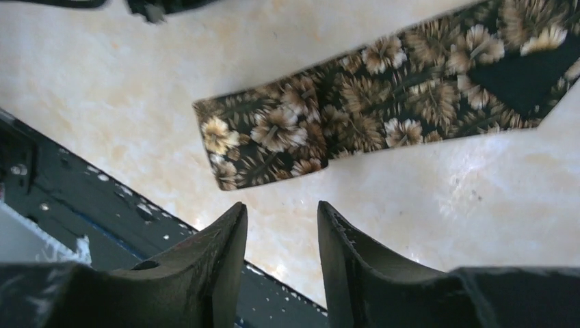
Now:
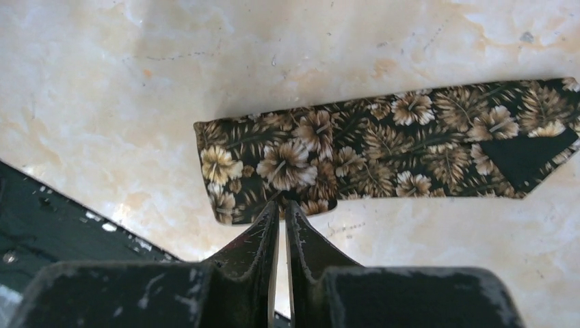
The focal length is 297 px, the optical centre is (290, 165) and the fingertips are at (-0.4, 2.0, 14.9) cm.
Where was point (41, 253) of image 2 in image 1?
[63, 202]
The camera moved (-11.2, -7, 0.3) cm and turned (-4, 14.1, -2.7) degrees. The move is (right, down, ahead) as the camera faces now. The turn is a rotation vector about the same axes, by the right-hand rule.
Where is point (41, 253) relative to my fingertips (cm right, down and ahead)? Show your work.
Same point in image 1: (63, 202)
Lens distortion: small
Corrected for the turn = (63, 202) rotated by (4, -14.1, 2.7) degrees = (-83, 173)
Shift in x = -83 - 41 = -124 px
Pixels from centre = -83 - 290 = -373 px
Depth = (focal length * move right - pixels from centre * move ahead) / shift = (297 * (-11.2) - (-373) * 0.3) / (-124) = (-3326.4 - (-111.9)) / (-124) = -3214.5 / (-124) = 25.9 cm
Right of the camera: about -22.1 cm
Down from the camera: about 7.8 cm
Offset = (right, down, depth) - fingertips = (-22.1, 7.8, 25.9) - (-0.4, 2.0, 14.9) = (-21.7, 5.8, 11.0) cm
Would closing now pinch that exact spot? no
